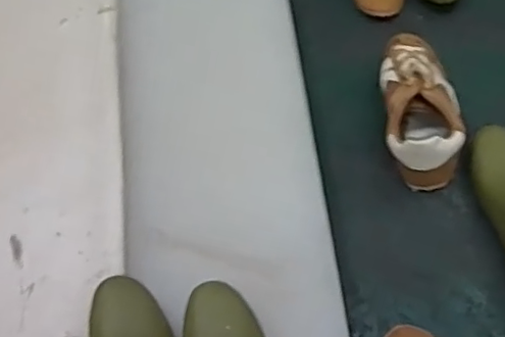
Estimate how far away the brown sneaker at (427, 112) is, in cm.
78.9
